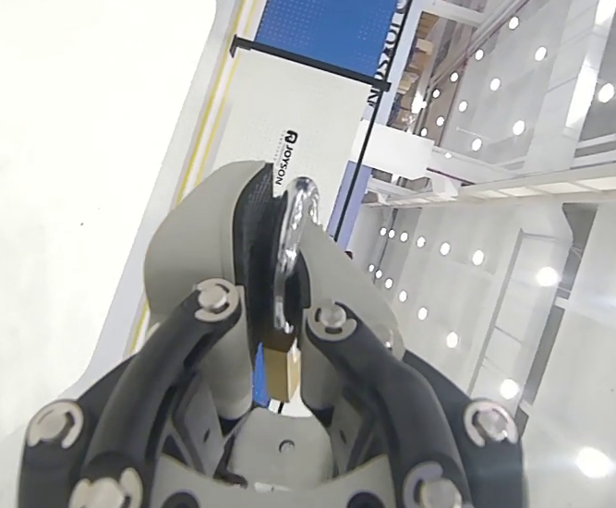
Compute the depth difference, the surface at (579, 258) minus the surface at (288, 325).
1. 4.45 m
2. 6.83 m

1. 4.45 m

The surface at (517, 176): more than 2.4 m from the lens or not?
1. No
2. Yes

2. Yes

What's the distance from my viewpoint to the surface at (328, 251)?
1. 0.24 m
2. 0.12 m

2. 0.12 m

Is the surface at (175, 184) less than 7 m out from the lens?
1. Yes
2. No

1. Yes

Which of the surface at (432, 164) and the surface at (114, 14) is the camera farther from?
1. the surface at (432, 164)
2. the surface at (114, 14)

1. the surface at (432, 164)

